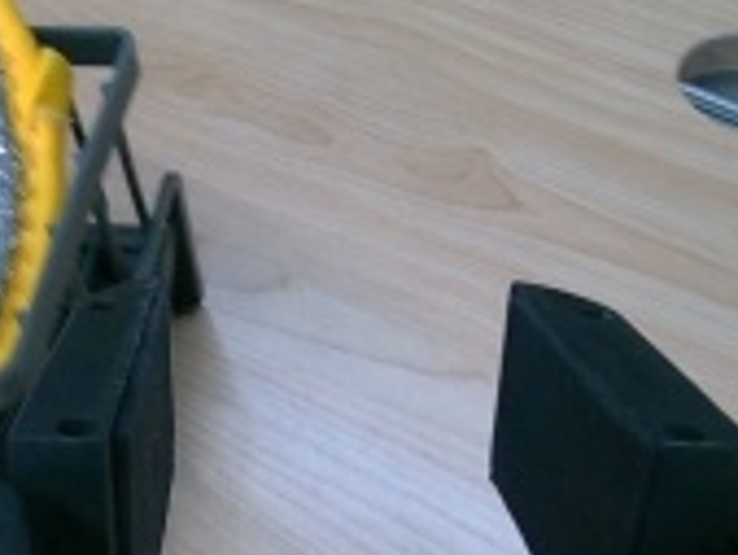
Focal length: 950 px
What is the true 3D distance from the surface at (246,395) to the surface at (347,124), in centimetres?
About 11.1cm
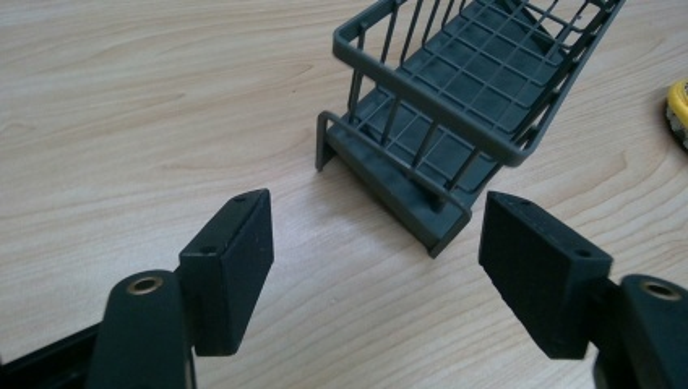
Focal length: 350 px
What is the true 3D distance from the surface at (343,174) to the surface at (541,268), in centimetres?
About 17.1cm
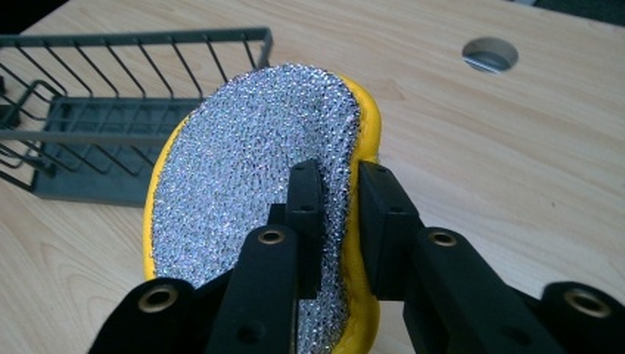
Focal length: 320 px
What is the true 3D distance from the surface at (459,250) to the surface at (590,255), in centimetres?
About 20.9cm
